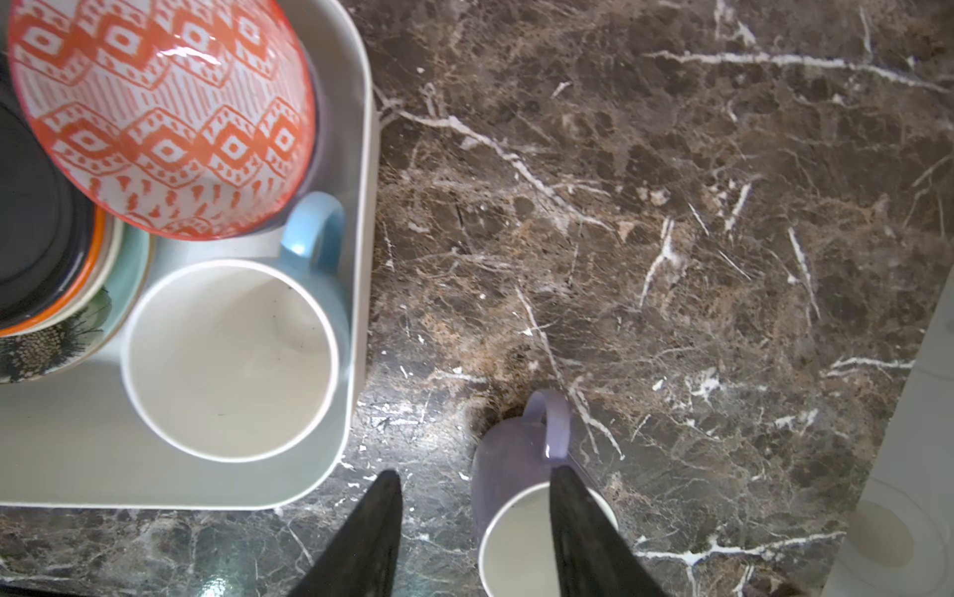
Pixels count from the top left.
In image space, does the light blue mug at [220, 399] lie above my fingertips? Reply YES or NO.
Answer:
YES
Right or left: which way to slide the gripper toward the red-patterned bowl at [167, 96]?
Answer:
Left
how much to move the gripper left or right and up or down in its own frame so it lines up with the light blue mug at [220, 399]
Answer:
Left: 12.5 centimetres, down: 2.9 centimetres
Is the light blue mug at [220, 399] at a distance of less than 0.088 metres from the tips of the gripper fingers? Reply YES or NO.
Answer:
NO
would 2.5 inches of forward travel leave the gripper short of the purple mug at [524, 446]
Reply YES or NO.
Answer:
YES
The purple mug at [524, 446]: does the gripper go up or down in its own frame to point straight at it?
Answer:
Down
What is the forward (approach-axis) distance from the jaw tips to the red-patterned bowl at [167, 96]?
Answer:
14.3 centimetres
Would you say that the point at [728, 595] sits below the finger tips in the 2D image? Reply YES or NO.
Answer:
YES
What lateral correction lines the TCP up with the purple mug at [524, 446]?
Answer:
Right: 3.5 centimetres
